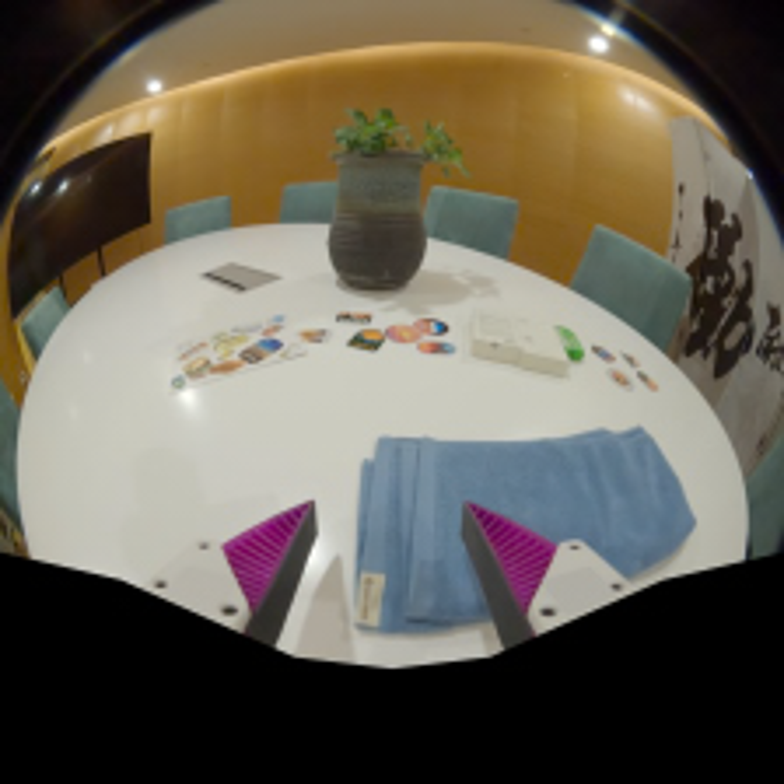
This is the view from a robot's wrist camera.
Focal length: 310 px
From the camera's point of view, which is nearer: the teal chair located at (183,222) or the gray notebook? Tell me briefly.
Looks like the gray notebook.
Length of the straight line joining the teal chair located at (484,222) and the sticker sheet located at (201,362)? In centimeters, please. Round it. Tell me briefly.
Around 135 cm.
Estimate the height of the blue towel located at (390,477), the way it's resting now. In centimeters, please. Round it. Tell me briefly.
I'd say 2 cm.
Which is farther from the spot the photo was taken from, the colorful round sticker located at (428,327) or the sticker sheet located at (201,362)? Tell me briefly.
The colorful round sticker, I'd say.
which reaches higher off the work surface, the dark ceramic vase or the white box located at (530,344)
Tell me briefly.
The dark ceramic vase is taller.
